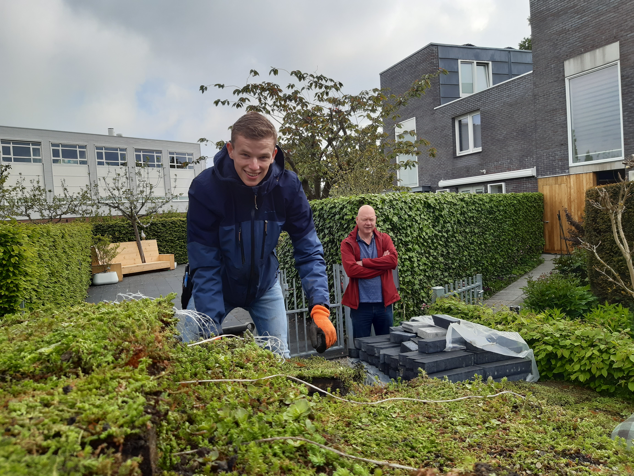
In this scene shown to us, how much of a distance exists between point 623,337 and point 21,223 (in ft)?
22.3

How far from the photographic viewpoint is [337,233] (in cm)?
705

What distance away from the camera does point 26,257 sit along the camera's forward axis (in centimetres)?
450

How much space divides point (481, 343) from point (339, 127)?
27.9ft

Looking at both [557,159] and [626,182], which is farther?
[557,159]

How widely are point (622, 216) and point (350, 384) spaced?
6.56 meters

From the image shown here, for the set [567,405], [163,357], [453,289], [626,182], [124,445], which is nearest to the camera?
[124,445]

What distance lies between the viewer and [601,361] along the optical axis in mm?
3748

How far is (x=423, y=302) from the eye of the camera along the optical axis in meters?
7.37

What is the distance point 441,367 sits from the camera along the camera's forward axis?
3.49 m

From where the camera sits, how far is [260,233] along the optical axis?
2877mm

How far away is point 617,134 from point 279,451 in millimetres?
15791

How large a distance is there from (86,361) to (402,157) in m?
22.3

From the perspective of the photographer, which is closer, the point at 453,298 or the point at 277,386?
the point at 277,386

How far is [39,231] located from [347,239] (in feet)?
14.0

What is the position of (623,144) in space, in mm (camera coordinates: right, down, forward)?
(9608, -2915, 12867)

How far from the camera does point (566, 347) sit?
403 cm

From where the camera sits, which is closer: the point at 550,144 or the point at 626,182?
the point at 626,182

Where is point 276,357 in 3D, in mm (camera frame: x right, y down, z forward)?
(-206, 598, 2066)

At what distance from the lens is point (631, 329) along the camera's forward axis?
444 cm

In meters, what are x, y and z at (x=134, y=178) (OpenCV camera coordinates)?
(-17.72, -5.77, 39.94)

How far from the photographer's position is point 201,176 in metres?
2.83

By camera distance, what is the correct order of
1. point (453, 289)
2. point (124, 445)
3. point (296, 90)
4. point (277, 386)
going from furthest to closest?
point (296, 90), point (453, 289), point (277, 386), point (124, 445)
